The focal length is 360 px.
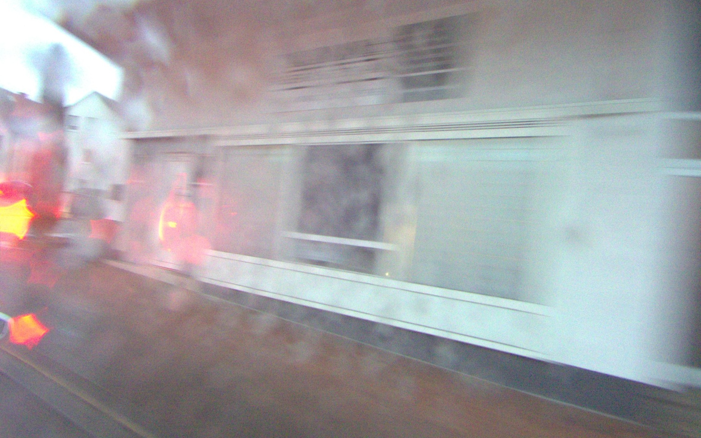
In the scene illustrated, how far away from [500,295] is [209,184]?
468cm

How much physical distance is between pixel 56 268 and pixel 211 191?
3.30m

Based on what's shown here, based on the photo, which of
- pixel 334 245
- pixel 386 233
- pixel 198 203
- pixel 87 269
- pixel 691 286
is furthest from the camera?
pixel 87 269

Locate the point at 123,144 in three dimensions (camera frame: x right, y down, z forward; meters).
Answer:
(-4.62, -1.63, 7.27)

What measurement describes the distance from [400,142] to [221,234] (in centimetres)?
325

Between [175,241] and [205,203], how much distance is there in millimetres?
1069

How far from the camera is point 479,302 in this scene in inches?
151

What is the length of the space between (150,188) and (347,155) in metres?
4.36

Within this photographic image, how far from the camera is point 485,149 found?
400 centimetres

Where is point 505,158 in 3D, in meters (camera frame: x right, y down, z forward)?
(1.65, -0.72, 3.89)

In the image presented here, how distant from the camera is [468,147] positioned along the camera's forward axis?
408 centimetres

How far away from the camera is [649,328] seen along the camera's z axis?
3.20 m

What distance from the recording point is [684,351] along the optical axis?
3279 mm

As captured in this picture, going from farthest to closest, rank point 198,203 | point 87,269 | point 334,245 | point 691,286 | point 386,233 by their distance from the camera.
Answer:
point 87,269, point 198,203, point 334,245, point 386,233, point 691,286

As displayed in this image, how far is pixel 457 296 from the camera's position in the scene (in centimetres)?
395

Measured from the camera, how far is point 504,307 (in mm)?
3725

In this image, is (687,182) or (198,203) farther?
(198,203)

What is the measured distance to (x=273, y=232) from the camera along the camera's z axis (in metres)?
5.20

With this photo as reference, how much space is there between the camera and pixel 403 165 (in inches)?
172

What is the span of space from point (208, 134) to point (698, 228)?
21.1ft

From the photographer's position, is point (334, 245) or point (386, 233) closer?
point (386, 233)

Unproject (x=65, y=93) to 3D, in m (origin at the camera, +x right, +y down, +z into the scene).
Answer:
(-6.75, -3.08, 8.49)

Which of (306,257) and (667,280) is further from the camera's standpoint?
(306,257)
